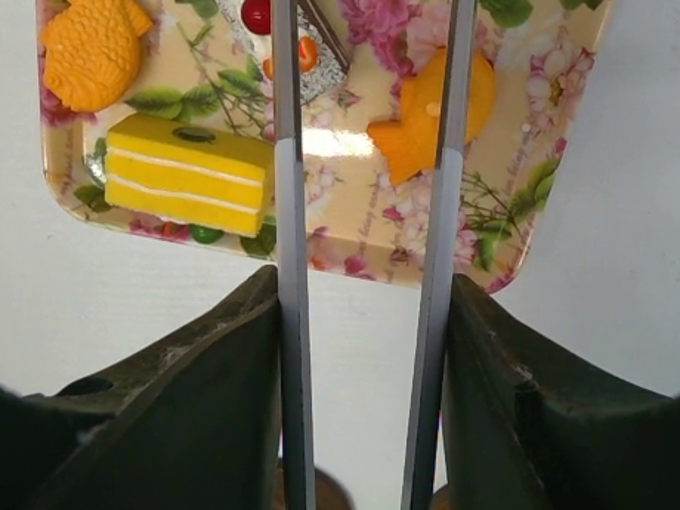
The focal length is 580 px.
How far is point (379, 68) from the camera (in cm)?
23.6
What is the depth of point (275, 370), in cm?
8.0
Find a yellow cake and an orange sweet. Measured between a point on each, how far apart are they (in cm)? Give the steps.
Yellow cake: at (175, 170), depth ≈ 23.0 cm
Orange sweet: at (92, 40), depth ≈ 22.0 cm
Gap across the image ≈ 5.7 cm
Depth gap = 23.0 - 22.0 = 1.0 cm
Distance = √(gap across the image² + depth gap²) = √(5.7² + 1.0²) = 5.8 cm
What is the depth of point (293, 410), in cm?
9.5
